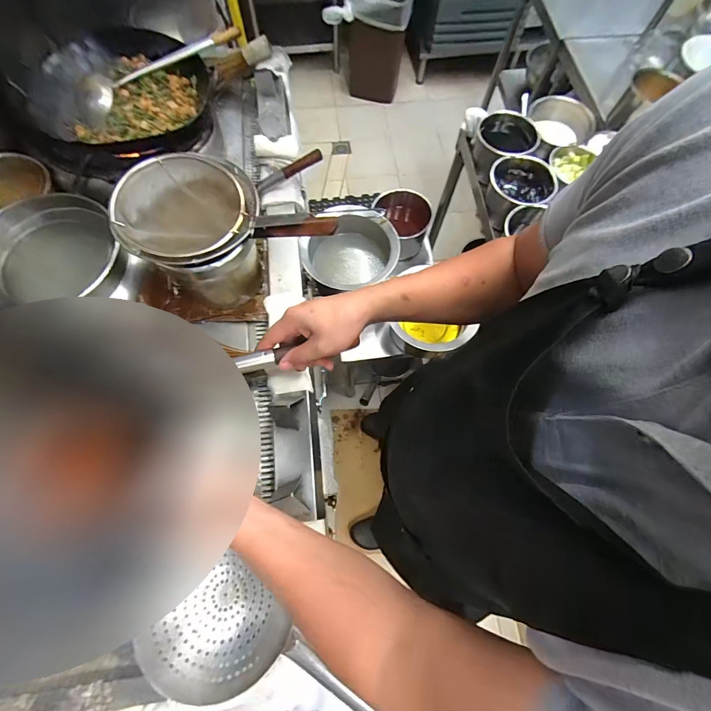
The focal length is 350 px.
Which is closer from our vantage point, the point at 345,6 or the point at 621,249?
the point at 621,249

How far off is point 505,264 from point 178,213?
0.62 meters

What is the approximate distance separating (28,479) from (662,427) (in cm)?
94.7

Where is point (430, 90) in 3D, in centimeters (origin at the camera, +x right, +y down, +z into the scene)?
(38.9, -138.6, 182.0)

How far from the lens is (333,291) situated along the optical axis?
913mm

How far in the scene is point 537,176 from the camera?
81.4cm

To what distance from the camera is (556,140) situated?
92.7 centimetres

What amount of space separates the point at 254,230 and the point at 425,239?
697mm

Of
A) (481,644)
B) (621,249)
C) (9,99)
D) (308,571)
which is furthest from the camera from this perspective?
(9,99)

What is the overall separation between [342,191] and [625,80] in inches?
42.59

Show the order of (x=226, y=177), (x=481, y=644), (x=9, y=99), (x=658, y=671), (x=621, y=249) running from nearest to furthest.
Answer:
1. (x=658, y=671)
2. (x=621, y=249)
3. (x=481, y=644)
4. (x=226, y=177)
5. (x=9, y=99)

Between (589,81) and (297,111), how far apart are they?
3.974 feet

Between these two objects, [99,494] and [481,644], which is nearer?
[481,644]

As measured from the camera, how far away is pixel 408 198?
3.510 ft

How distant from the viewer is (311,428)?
70.7 centimetres

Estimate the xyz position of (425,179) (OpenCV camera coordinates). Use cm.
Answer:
(34.6, -87.1, 172.4)

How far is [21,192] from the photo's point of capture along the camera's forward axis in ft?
2.78

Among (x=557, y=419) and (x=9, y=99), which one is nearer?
(x=557, y=419)

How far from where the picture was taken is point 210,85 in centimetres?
94.3

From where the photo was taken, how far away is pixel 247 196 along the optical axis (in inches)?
27.43

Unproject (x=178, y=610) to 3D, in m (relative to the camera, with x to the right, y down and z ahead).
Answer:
(-0.302, 0.435, 0.594)

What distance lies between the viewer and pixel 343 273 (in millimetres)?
1018

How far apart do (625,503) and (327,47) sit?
2.17 meters
